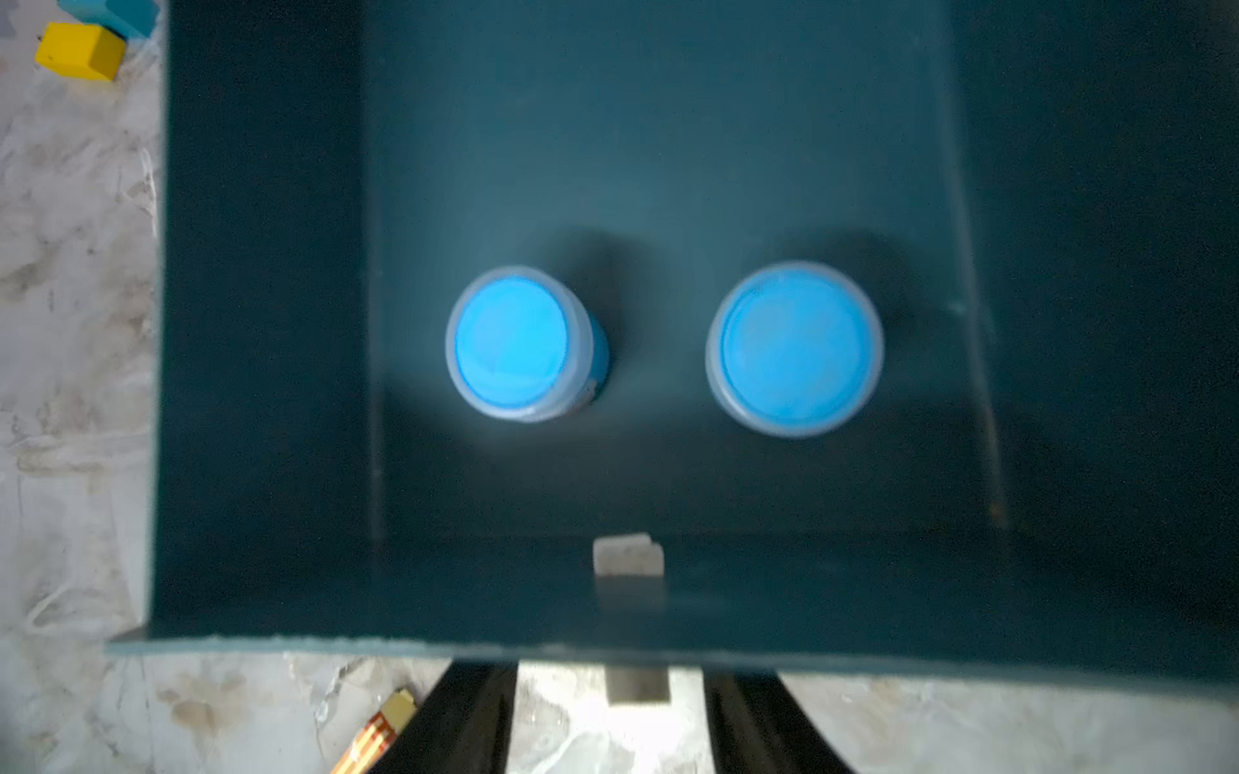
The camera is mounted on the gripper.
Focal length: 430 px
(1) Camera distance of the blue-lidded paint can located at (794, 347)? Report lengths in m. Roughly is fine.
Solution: 0.09
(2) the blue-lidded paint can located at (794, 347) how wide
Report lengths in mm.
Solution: 34
